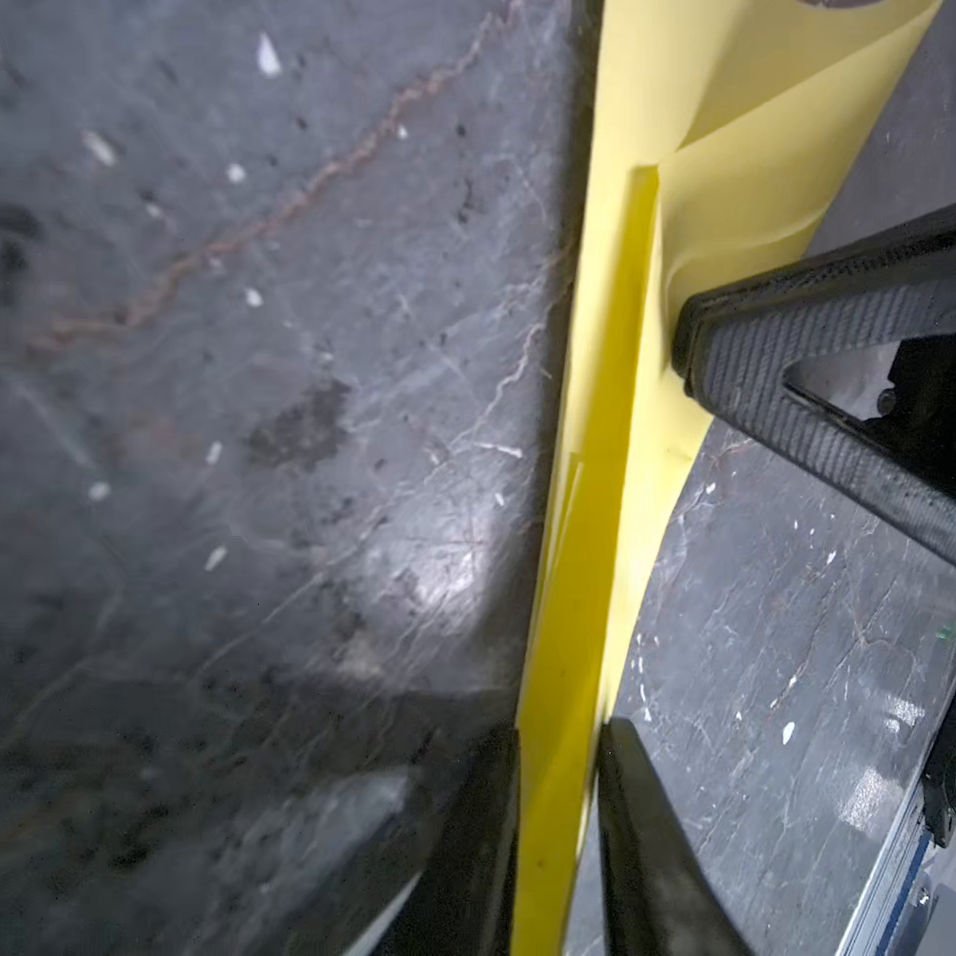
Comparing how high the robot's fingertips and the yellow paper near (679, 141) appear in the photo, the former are lower.
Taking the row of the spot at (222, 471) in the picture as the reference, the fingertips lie below it.
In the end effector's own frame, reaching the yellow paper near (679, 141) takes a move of 2.4 cm right, 9.1 cm up and 5.3 cm forward.
